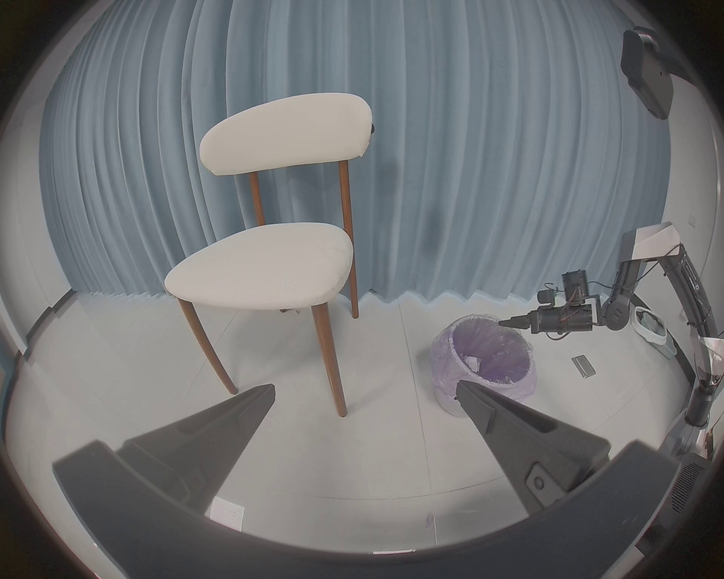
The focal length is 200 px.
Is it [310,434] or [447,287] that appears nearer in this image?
[310,434]

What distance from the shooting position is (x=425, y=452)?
0.414 m

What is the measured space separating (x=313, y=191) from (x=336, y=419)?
771mm

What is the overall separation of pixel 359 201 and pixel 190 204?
0.718 metres

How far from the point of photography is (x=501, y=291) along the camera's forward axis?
88.9 cm

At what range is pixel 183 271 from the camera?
1.042ft

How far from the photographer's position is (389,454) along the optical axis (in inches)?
16.36

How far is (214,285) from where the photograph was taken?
11.06 inches

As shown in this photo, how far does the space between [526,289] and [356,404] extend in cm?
104.0

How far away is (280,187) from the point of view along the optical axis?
0.631 metres

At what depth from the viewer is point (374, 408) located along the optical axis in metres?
0.527

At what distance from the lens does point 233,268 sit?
0.321 meters

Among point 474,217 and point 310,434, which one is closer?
point 310,434

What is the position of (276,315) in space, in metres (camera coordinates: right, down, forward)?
(-0.391, 0.117, 0.852)

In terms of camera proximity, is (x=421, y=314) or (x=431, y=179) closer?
(x=431, y=179)

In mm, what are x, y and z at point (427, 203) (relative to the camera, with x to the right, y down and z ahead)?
(263, -351, 727)

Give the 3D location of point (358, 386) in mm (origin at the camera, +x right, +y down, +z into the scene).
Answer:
(-12, 308, 586)

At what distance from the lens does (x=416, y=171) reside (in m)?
0.629

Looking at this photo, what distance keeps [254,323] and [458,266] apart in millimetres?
987

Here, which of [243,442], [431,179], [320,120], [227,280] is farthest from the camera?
[431,179]

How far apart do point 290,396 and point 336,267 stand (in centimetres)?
47.4

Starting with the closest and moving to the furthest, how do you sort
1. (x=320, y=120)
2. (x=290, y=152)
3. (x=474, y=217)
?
(x=320, y=120), (x=290, y=152), (x=474, y=217)

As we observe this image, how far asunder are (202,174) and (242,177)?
0.203 m
